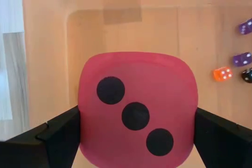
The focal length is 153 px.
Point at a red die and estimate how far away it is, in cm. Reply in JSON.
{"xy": [137, 107], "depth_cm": 9.0}
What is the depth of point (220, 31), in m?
0.181
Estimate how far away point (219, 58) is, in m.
0.183
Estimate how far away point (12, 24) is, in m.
0.194
